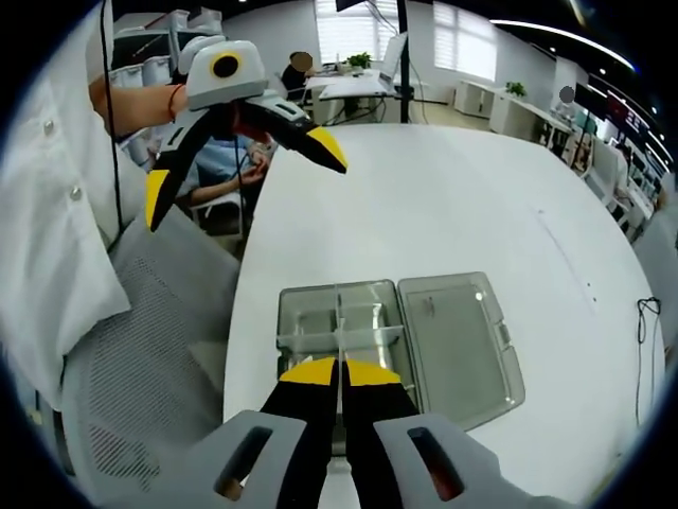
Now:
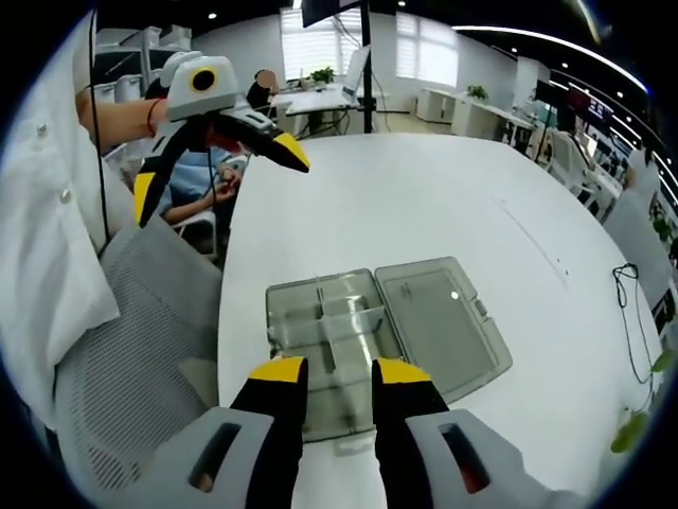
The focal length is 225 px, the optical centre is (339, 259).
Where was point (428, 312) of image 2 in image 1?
[449, 332]
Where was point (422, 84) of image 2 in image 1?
[460, 76]
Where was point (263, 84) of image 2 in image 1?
[297, 67]
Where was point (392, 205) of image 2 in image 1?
[425, 205]
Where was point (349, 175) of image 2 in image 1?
[381, 168]
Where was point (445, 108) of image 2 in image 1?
[483, 102]
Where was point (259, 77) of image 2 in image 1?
[293, 60]
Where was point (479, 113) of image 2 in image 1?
[517, 111]
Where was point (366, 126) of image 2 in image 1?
[402, 116]
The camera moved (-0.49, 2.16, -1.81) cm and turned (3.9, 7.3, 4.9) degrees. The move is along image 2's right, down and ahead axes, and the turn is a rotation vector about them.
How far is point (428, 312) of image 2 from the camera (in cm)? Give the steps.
In image 1: (449, 332)
Lens distortion: too large to triangulate
Depth by eye ≈ 22.2 cm
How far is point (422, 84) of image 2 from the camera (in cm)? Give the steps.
In image 1: (460, 76)
Lens distortion: too large to triangulate
Depth by eye ≈ 354.1 cm
